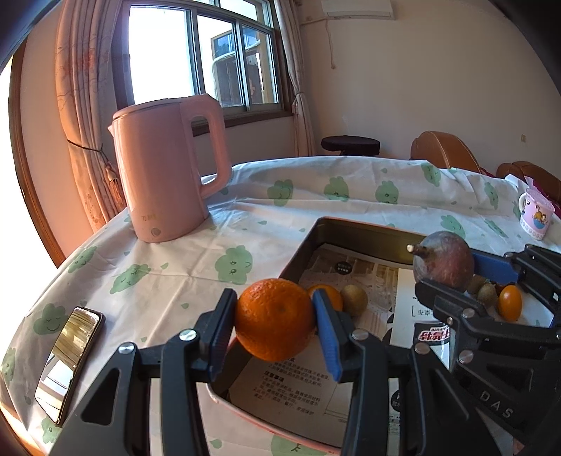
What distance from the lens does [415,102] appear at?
154.9 centimetres

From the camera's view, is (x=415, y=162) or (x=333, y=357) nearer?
(x=333, y=357)

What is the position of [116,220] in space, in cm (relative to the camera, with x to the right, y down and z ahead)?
(-31.7, -4.0, 34.4)

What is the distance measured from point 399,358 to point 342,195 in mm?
318

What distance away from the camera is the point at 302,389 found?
0.401 feet

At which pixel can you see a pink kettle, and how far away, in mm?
[165,168], 267 mm

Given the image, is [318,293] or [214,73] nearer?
[318,293]

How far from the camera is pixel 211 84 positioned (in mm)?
1195

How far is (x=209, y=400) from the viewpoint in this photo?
118mm

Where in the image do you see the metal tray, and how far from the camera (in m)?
(365, 234), 0.214 m

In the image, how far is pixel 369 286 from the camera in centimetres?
19.4

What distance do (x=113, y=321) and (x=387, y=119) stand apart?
258.4 centimetres

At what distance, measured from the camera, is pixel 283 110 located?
192.1 centimetres

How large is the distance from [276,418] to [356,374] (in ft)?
0.285

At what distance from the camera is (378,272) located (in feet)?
0.678

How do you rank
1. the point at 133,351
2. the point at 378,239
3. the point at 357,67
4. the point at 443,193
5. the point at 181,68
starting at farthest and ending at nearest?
the point at 357,67 > the point at 181,68 > the point at 443,193 > the point at 378,239 > the point at 133,351

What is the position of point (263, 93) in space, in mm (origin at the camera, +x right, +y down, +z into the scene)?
(-108, -1438, 1756)

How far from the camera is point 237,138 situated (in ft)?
4.648

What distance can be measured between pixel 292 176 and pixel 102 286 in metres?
0.356
